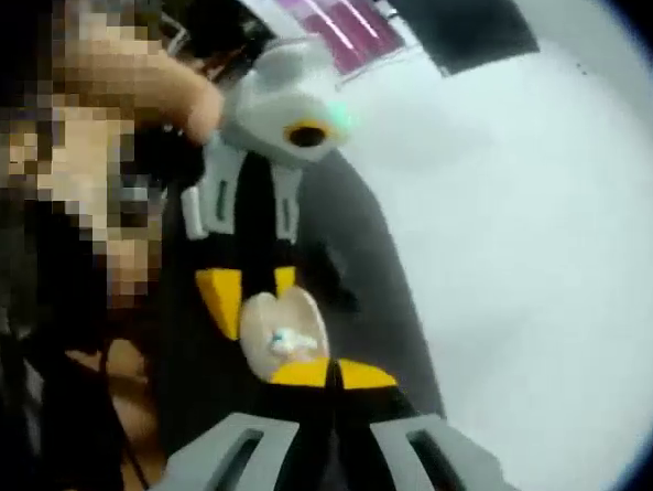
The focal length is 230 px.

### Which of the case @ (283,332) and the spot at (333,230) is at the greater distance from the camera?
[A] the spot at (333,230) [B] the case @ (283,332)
A

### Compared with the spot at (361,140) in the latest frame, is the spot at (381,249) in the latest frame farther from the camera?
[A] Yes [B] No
B

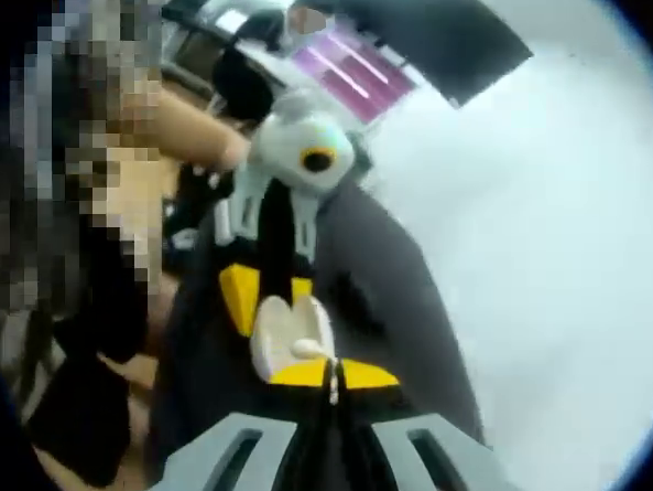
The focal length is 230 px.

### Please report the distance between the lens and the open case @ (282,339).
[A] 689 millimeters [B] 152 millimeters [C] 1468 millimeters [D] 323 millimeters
B

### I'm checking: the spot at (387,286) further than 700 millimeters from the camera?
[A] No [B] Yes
A

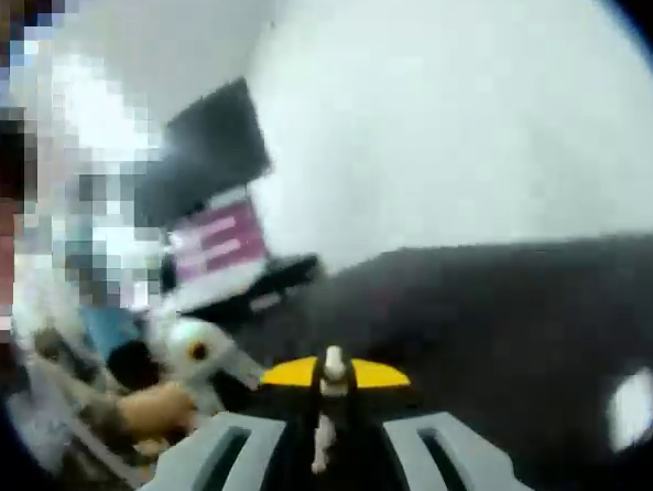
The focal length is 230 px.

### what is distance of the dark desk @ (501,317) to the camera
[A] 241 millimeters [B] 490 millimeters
A

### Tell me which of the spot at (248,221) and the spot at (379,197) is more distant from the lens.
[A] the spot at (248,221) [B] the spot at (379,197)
B

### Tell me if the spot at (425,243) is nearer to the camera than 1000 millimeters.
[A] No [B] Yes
B

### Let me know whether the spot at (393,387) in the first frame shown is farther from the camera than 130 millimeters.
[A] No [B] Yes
A

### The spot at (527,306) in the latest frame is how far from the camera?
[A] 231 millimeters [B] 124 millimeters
A

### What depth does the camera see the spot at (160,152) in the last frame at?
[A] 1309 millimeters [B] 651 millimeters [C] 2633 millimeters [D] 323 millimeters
B

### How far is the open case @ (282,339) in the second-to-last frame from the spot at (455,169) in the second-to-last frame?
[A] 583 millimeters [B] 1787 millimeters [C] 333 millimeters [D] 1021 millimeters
D

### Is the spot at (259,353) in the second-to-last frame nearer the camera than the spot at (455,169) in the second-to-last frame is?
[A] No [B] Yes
B

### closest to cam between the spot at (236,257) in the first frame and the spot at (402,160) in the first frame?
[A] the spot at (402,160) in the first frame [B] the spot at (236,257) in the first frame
B

